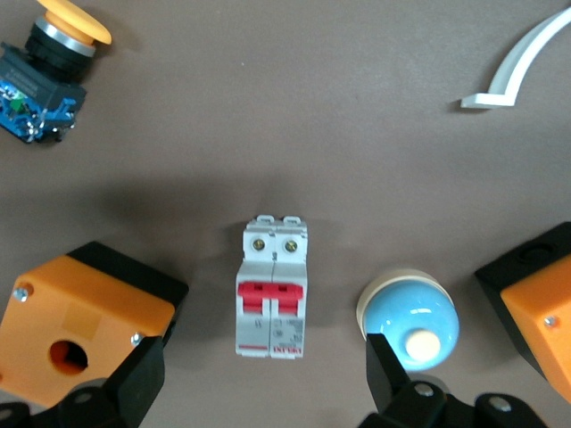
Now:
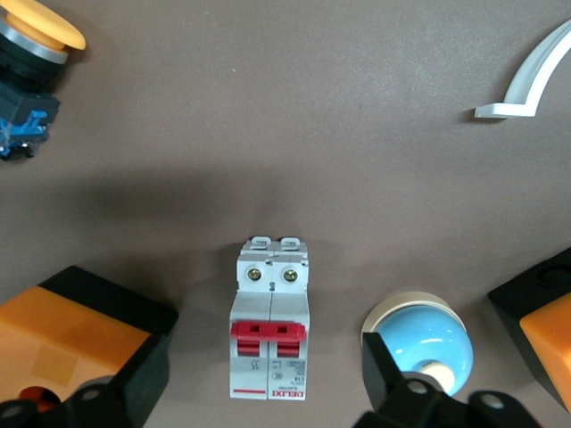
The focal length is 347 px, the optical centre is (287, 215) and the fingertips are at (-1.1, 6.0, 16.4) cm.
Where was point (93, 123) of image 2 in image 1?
[115, 111]
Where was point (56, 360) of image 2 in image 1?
[84, 316]
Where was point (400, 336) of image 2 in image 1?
[391, 307]
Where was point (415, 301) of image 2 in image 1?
[406, 276]
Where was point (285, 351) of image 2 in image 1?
[285, 310]
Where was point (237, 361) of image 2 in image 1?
[243, 319]
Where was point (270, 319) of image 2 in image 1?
[272, 280]
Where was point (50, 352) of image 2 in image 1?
[78, 309]
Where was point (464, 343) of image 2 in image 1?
[451, 315]
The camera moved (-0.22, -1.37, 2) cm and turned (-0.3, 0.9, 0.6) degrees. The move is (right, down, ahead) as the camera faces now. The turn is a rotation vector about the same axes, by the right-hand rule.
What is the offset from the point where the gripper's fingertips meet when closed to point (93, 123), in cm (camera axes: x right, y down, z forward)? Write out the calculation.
Match in image 1: (115, 111)
Lens distortion: small
Corrected for the turn = (115, 111) rotated by (0.3, -0.9, -0.6) degrees = (107, 110)
Disparity in x = 107 - 93 = 14 px
Pixels from centre = 107 - 287 = -180 px
Depth = (focal length * move right - pixels from centre * move ahead) / disparity = (347 * (-0.22) - (-180) * 2) / 14 = (-76.34 - (-360)) / 14 = 283.66 / 14 = 20.3 cm
Right of the camera ≈ -11.5 cm
Down from the camera ≈ -5.5 cm
Offset = (right, down, depth) - fingertips = (-11.5, -5.5, 20.3) - (-1.1, 6.0, 16.4) = (-10.4, -11.5, 3.9) cm
Would the fingertips close on that exact spot? no
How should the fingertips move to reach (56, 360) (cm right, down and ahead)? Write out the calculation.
Match in image 1: (84, 316)
Lens distortion: small
Corrected for the turn = (84, 316) rotated by (0.3, -0.9, -0.6) degrees = (78, 317)
Disparity in y = 317 - 360 = -43 px
Pixels from centre = 317 - 215 = 102 px
Depth = (focal length * move down - pixels from centre * move ahead) / disparity = (347 * (-1.37) - 102 * 2) / (-43) = (-475.39 - 204) / (-43) = -679.39 / (-43) = 15.8 cm
Right of the camera ≈ -10.7 cm
Down from the camera ≈ 6.7 cm
Offset = (right, down, depth) - fingertips = (-10.7, 6.7, 15.8) - (-1.1, 6.0, 16.4) = (-9.6, 0.7, -0.6) cm
Would the fingertips close on that exact spot? no
